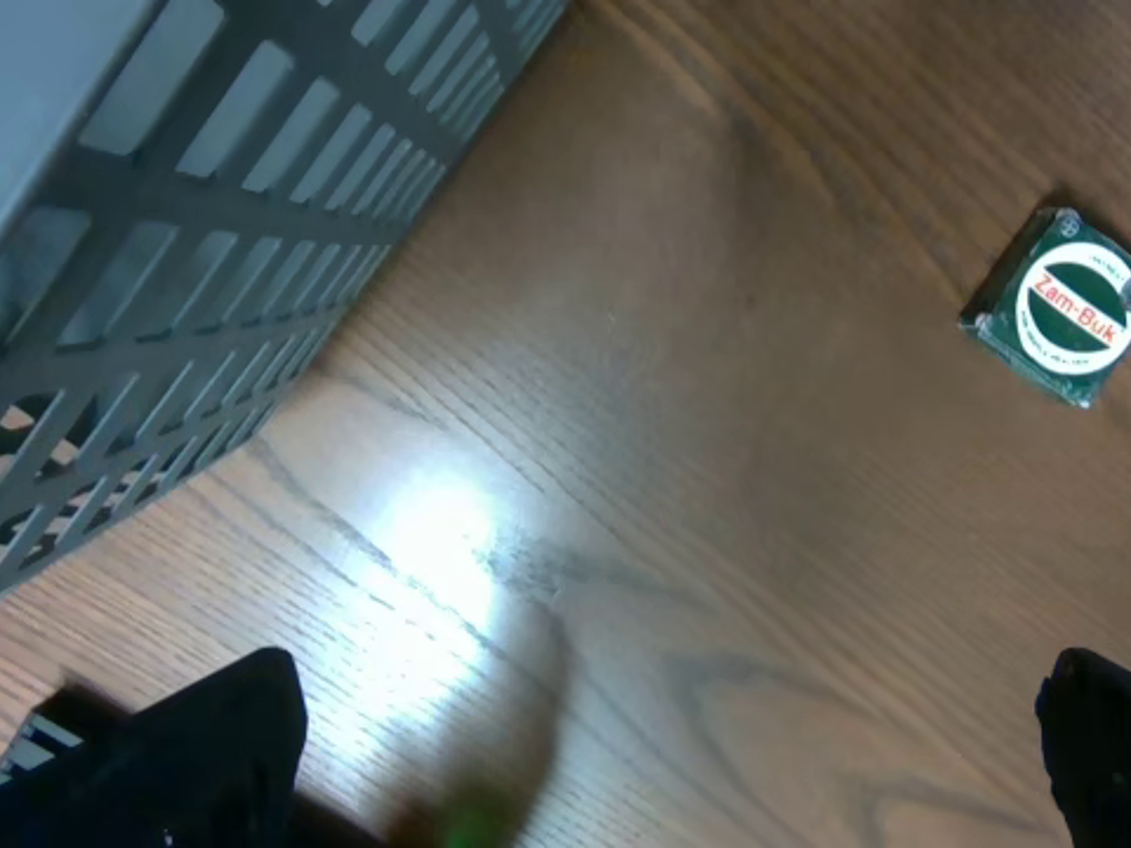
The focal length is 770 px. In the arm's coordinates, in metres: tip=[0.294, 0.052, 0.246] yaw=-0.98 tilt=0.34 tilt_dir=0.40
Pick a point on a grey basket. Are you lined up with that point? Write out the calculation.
Grey basket: pixel (180, 154)
Going straight down, the gripper lands at: (624, 430)
Gap right in the image ≈ -0.078 m
Gap up in the image ≈ 0.074 m
Image right, in the arm's axes = (cos(yaw), sin(yaw)) = (cos(-0.98), sin(-0.98)) = (0.557, -0.830)
Image up, in the arm's axes = (-sin(yaw), cos(yaw)) = (0.830, 0.557)
Move = gap right × image right + gap up × image up = -0.078 × (0.557, -0.830) + 0.074 × (0.830, 0.557) = (0.018, 0.106) m
New position = tip + move = (0.294, 0.052) + (0.018, 0.106) = (0.312, 0.158) m
Distance to move = √(0.018² + 0.106²) = 0.108 m
Lined up (within 0.02 m)? 0.108 ≥ 0.02, so no
